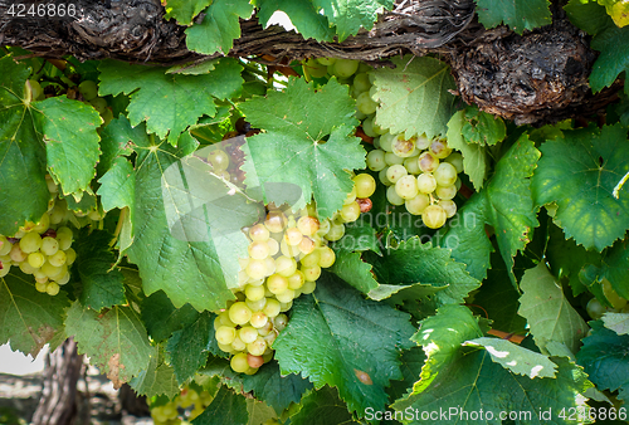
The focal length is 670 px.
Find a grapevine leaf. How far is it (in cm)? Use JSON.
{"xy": [174, 245], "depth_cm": 49.1}
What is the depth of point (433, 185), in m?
0.530
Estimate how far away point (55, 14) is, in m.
0.437
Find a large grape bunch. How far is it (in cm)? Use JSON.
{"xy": [398, 154], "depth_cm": 53.2}
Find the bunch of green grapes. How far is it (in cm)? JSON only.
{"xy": [96, 99], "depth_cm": 52.3}
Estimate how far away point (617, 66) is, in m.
0.458
